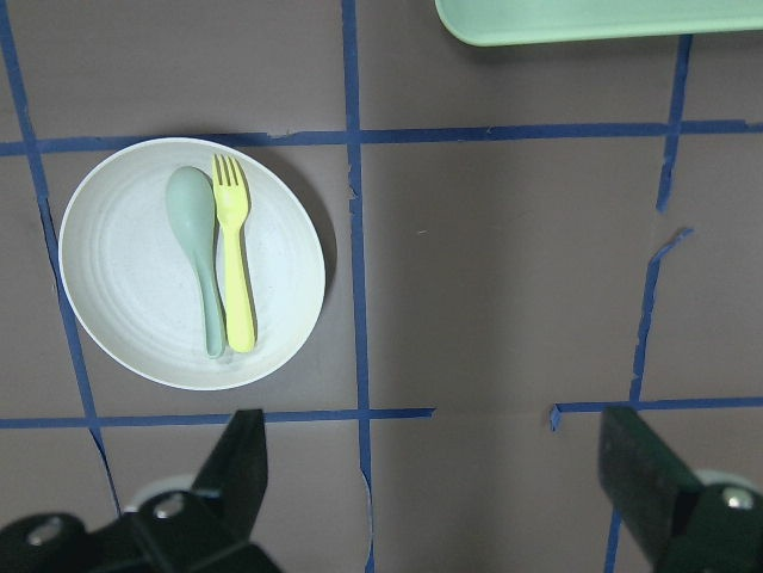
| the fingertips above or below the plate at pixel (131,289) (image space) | below |
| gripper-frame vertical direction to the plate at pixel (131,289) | down |
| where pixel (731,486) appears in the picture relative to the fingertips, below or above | below |
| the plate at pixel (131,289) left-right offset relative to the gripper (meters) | 0.226 to the left |
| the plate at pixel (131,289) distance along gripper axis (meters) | 0.284 |
